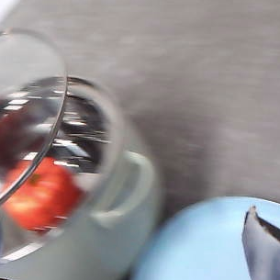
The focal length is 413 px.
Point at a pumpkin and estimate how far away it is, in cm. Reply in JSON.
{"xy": [40, 194], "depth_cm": 42.9}
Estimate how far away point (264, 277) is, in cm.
11.2
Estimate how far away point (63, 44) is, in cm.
81.3
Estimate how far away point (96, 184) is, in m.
0.364
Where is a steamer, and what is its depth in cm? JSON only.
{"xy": [88, 241], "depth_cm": 37.0}
